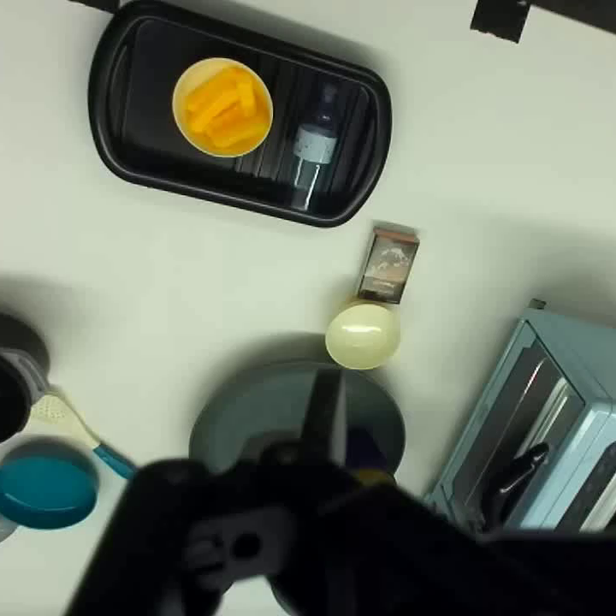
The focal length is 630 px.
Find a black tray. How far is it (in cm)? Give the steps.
Location: (139, 112)
Edge pixels: (89, 75), (385, 164)
Span in pixels = √((385 − 89)² + (164 − 75)²) = 309 px
Real span ≈ 25.9 cm
Distance = focal length × real span / span in pixels = 630 × 25.9 / 309 = 52.8 cm
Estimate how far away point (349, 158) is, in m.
0.594
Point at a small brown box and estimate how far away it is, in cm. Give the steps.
Location: (387, 265)
Edge pixels: (378, 303), (399, 226)
Span in pixels = √((399 − 378)² + (303 − 226)²) = 80 px
Real span ≈ 8.6 cm
Distance = focal length × real span / span in pixels = 630 × 8.6 / 80 = 67.7 cm
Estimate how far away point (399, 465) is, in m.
0.819
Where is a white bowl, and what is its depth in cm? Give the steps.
Location: (200, 75)
Edge pixels: (175, 84), (269, 131)
Span in pixels = √((269 − 175)² + (131 − 84)²) = 105 px
Real span ≈ 8.5 cm
Distance = focal length × real span / span in pixels = 630 × 8.5 / 105 = 51.0 cm
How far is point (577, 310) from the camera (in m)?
0.746
